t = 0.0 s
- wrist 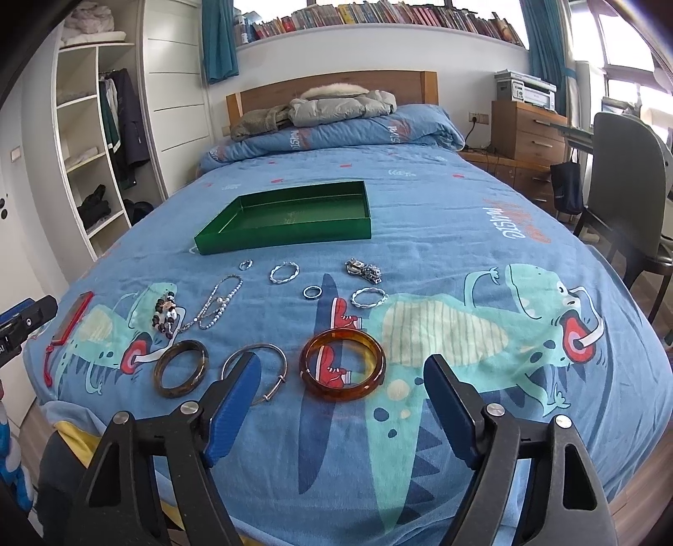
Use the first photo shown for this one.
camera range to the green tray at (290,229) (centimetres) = 37.7
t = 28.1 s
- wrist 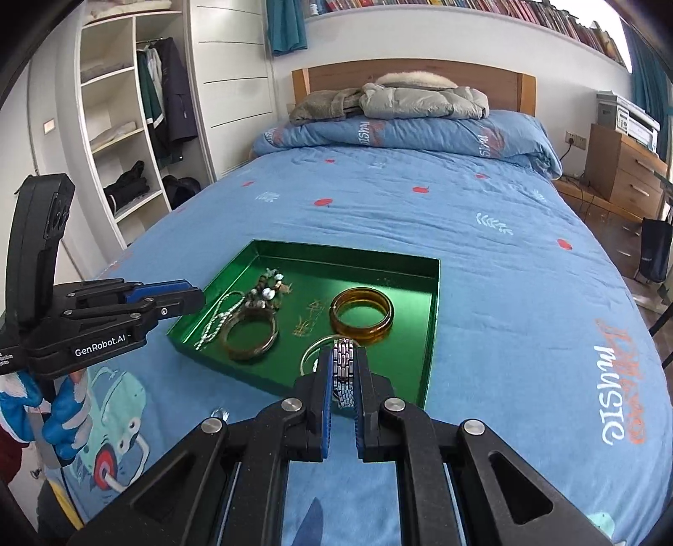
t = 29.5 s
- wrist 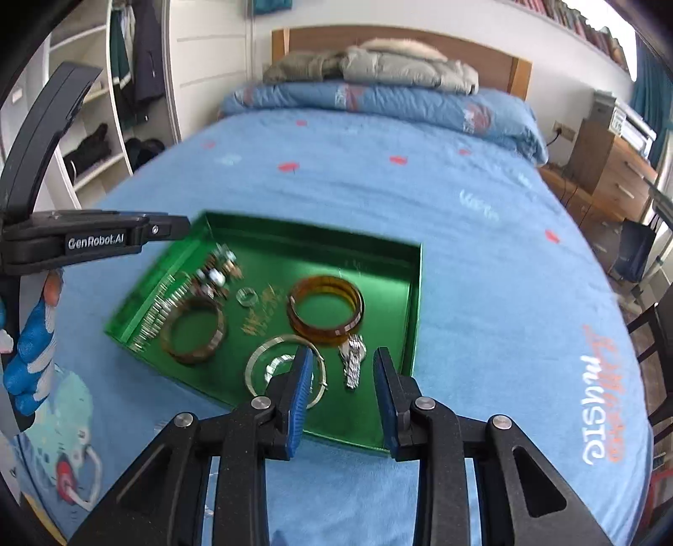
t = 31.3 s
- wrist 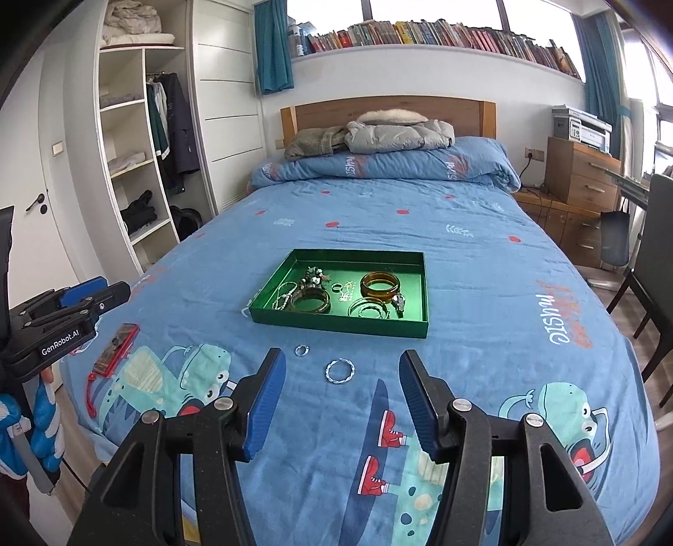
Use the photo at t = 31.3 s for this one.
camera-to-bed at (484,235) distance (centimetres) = 67.1
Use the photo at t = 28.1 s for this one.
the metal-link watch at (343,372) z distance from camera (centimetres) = 11.8
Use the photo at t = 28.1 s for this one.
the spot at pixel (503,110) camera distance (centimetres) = 92.8
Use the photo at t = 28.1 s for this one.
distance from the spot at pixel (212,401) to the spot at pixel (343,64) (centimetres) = 181.4
